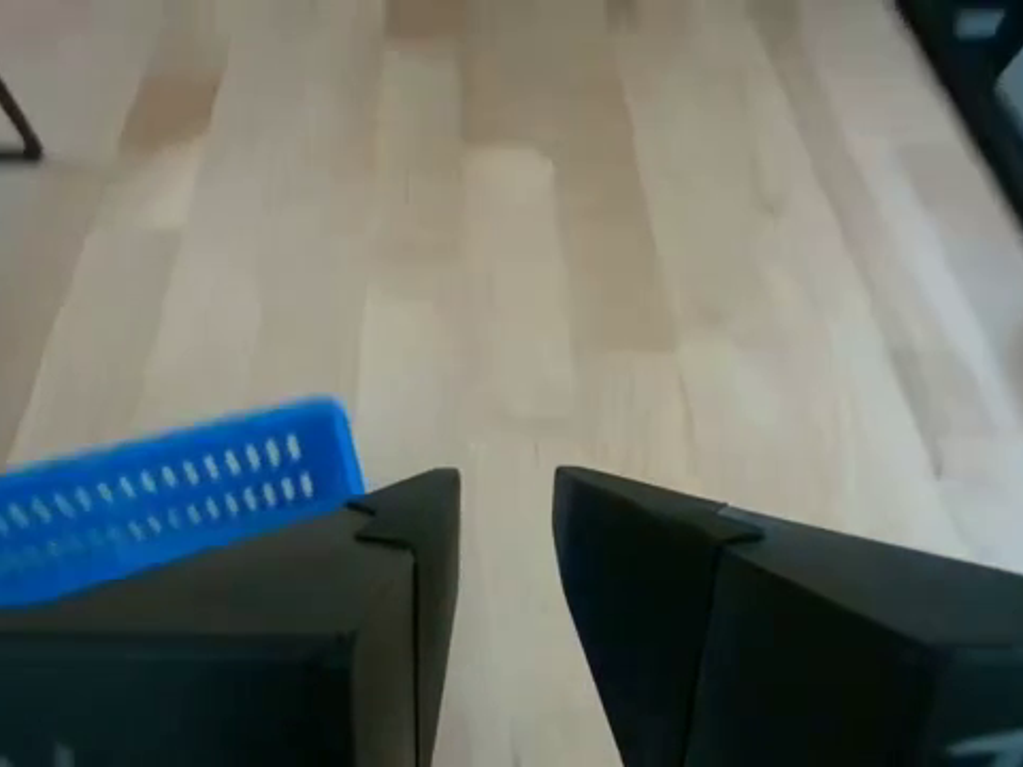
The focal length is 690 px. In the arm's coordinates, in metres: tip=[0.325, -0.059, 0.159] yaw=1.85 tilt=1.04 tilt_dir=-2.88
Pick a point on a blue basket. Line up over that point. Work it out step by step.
Blue basket: pixel (9, 540)
Where the gripper would land: (459, 738)
Gap right in the image ≈ -0.150 m
Gap up in the image ≈ 0.051 m
Image right, in the arm's axes = (cos(yaw), sin(yaw)) = (cos(1.85), sin(1.85)) = (-0.276, 0.961)
Image up, in the arm's axes = (-sin(yaw), cos(yaw)) = (-0.961, -0.276)
Move = gap right * image right + gap up * image up = -0.150 * (-0.276, 0.961) + 0.051 * (-0.961, -0.276) = (-0.008, -0.158) m
Goal = tip + move = (0.325, -0.059) + (-0.008, -0.158) = (0.317, -0.217) m
Length of the move = sqrt((-0.008)^2 + (-0.158)^2) = 0.158 m
Already lined up (within 0.02 m)? 0.158 >= 0.02, so no
